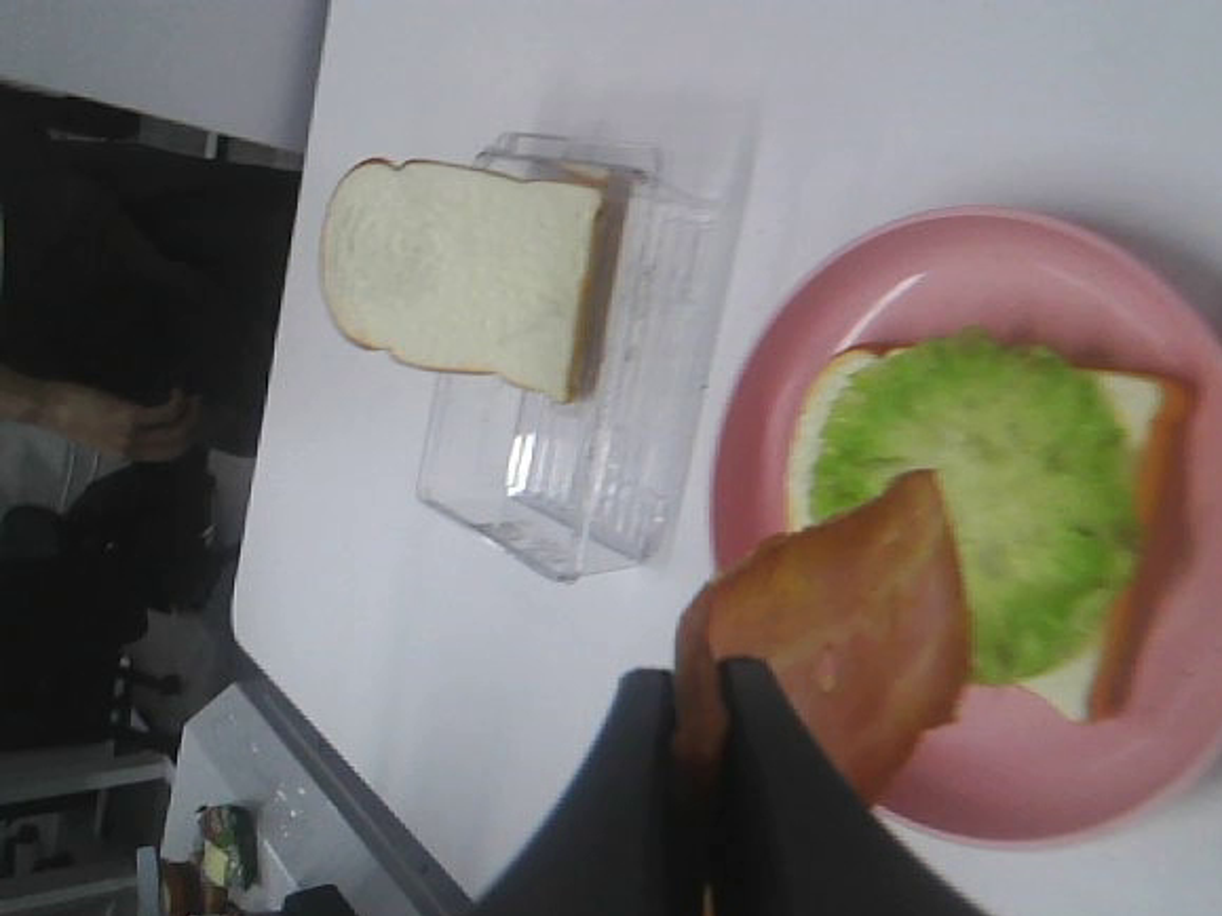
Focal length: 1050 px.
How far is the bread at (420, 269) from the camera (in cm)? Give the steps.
Physical size: about 12.9 cm
Edge pixels: (321, 255), (586, 294)
Apparent size = sqrt((586 - 321)^2 + (294 - 255)^2) = 268 px
Depth = focal length * physical size / apparent size = 1050 * 12.9 / 268 = 50.5 cm
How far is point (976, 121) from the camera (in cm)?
38.4
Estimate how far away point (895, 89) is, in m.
0.41
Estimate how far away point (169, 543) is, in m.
2.38
